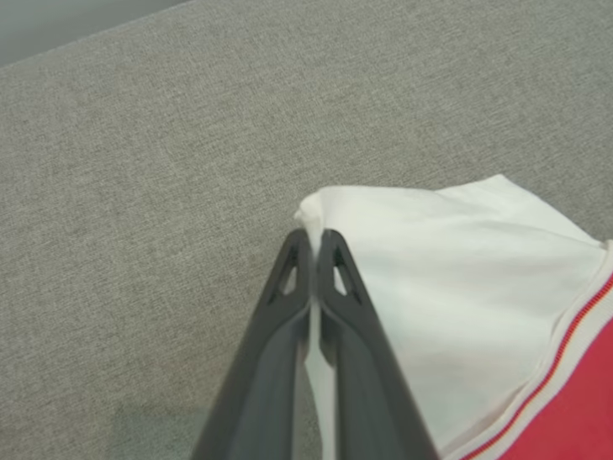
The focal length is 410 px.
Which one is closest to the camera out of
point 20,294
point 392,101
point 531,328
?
point 531,328

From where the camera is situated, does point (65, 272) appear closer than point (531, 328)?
No

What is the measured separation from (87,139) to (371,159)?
5.62 inches

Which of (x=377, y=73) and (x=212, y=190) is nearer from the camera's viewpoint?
(x=212, y=190)

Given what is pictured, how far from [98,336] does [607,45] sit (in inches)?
12.28

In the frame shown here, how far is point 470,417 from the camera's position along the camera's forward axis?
0.15 meters

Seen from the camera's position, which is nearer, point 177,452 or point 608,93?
point 177,452

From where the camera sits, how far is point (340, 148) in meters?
0.20

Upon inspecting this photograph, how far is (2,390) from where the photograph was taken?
0.549ft

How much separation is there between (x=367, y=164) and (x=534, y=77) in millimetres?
111

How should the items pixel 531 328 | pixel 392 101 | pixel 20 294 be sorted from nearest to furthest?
pixel 531 328 < pixel 20 294 < pixel 392 101

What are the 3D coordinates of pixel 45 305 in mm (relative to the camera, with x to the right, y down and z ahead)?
(-114, 33, 177)

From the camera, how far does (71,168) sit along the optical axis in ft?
0.65

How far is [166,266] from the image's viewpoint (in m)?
0.18

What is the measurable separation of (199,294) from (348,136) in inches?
4.15

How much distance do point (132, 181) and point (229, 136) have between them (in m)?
0.05

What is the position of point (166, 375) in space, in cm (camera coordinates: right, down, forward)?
(-5.9, 6.1, 17.2)

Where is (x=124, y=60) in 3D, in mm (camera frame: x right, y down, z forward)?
(-101, -94, 223)

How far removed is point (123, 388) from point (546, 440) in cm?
16.6

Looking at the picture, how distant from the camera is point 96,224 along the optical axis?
18.8 cm

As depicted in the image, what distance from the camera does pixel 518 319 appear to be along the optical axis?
15.1 cm

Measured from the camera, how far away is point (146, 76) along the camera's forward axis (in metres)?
0.22

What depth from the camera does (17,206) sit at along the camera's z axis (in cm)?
19.0
